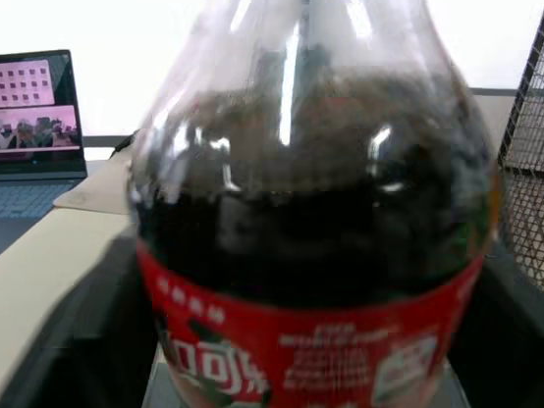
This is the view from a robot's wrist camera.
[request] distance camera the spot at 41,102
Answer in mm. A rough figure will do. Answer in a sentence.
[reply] From the viewpoint of this photo, the spot at 41,102 is 691 millimeters away.
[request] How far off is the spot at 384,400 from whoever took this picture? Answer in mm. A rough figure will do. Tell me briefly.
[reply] The depth of the spot at 384,400 is 62 millimeters.
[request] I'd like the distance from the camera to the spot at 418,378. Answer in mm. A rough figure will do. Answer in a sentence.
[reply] The photo places the spot at 418,378 at a depth of 64 millimeters.
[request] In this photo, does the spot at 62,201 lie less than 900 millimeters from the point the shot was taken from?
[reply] yes
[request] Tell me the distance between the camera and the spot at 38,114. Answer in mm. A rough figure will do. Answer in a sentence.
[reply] In camera coordinates, the spot at 38,114 has a depth of 695 millimeters.
